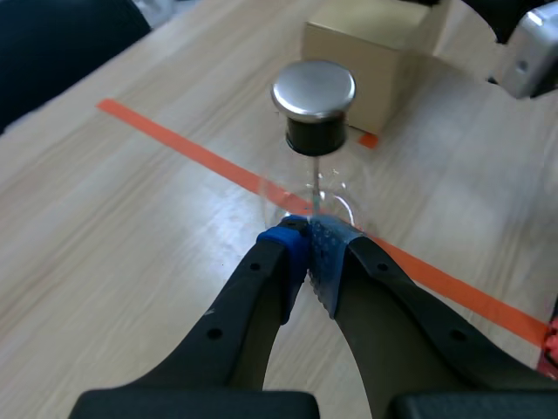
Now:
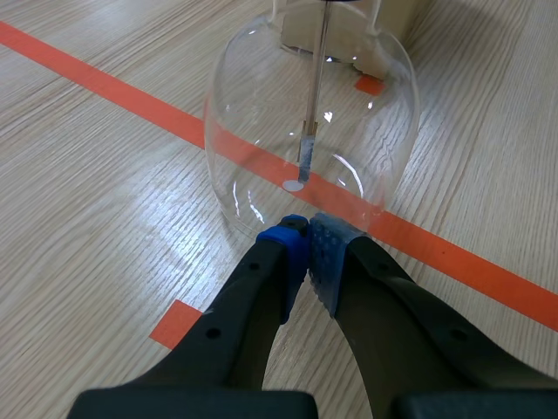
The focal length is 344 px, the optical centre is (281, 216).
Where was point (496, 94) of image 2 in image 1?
[462, 143]
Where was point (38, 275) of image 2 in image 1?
[172, 272]
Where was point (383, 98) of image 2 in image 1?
[377, 150]
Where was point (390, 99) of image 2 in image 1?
[382, 151]
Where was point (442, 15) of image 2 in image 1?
[432, 74]
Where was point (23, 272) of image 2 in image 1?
[164, 270]
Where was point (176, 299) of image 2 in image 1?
hidden
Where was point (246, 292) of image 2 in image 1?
on the gripper
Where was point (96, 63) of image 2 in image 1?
[187, 134]
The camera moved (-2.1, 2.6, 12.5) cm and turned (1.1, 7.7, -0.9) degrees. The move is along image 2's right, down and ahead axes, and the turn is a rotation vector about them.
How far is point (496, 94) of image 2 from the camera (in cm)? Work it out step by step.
In image 1: (462, 143)
Lens distortion: small
With the camera's turn undone = (462, 143) rotated by (-1.1, -7.7, 0.9) degrees = (407, 156)
Disparity in x = 407 − 496 = -89 px
Pixels from centre = 407 − 281 = 126 px
Depth = (focal length × move right − pixels from centre × move ahead) / disparity = (344 × (-2.1) − 126 × 12.5) / (-89) = (-722.4 − 1575) / (-89) = -2297.4 / (-89) = 25.8 cm
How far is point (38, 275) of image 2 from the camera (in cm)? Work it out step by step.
In image 1: (172, 272)
Lens distortion: small
With the camera's turn undone = (172, 272) rotated by (-1.1, -7.7, 0.9) degrees = (117, 280)
Disparity in x = 117 − 38 = 79 px
Pixels from centre = 117 − 281 = -164 px
Depth = (focal length × move right − pixels from centre × move ahead) / disparity = (344 × (-2.1) − (-164) × 12.5) / 79 = (-722.4 − (-2050)) / 79 = 1327.6 / 79 = 16.8 cm
